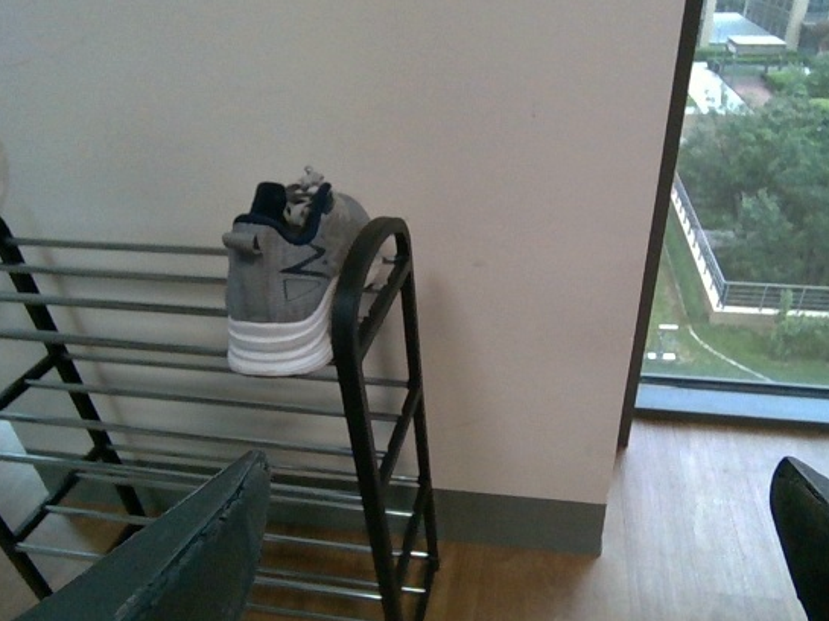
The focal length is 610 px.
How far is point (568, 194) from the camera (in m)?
0.58
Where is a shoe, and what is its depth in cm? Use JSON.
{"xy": [291, 244], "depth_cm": 43.6}
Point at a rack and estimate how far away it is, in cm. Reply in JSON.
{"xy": [128, 408], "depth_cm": 81.8}
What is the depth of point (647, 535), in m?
0.96
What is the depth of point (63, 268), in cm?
66.6
